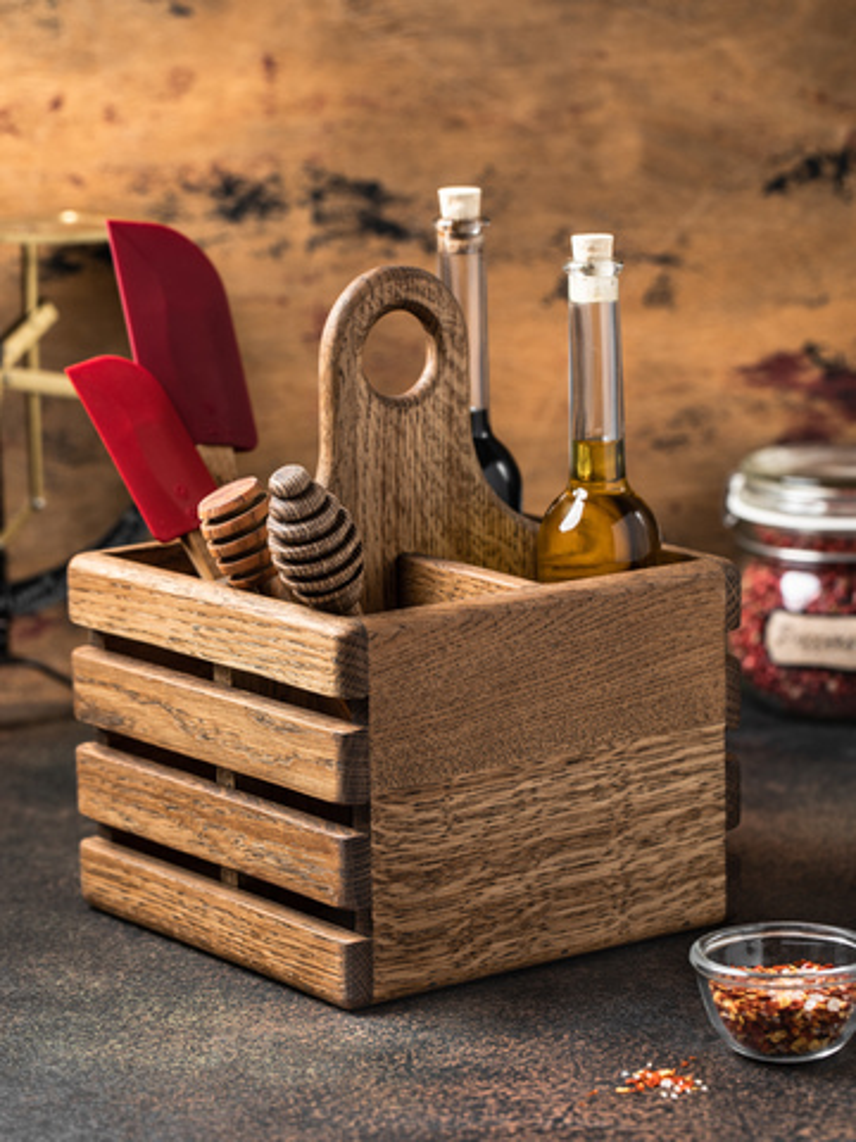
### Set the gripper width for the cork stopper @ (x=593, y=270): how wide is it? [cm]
Approx. 2.0 centimeters.

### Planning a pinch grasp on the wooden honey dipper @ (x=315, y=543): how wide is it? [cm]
Approx. 3.1 centimeters.

